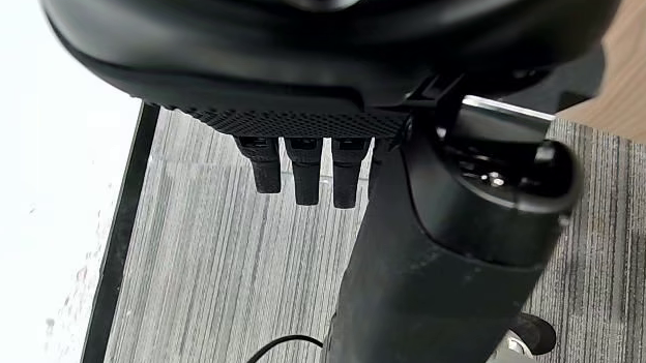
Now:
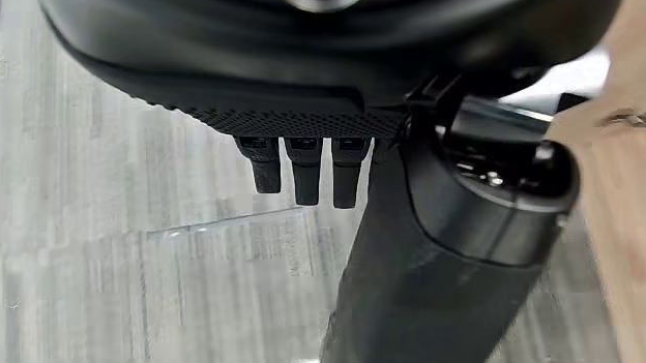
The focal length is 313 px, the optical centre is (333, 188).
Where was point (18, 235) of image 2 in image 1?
[169, 137]
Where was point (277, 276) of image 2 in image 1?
hidden
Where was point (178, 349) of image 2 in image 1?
[271, 277]
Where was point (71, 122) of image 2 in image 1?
hidden
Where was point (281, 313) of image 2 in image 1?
hidden
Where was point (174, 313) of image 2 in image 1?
[276, 245]
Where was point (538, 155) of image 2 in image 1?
on the gripper
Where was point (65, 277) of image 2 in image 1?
[197, 184]
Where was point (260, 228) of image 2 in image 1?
hidden
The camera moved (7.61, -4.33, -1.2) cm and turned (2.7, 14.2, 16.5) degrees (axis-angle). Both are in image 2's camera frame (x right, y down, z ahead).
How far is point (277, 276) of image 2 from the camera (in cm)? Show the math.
In image 1: hidden, so can't triangulate
Depth by eye: about 58.3 cm
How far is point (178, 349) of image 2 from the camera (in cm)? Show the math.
In image 1: (271, 277)
Lens distortion: small
Corrected for the turn = (271, 277) rotated by (-2.7, -14.2, -16.5) degrees = (218, 327)
Parallax in x = 218 - 178 = 40 px
Pixels from centre = 218 - 333 = -115 px
Depth = (focal length * move right - pixels from centre * move ahead) / parallax = (313 * 7.61 - (-115) * (-1.2)) / 40 = (2381.93 - 138) / 40 = 2243.93 / 40 = 56.1 cm
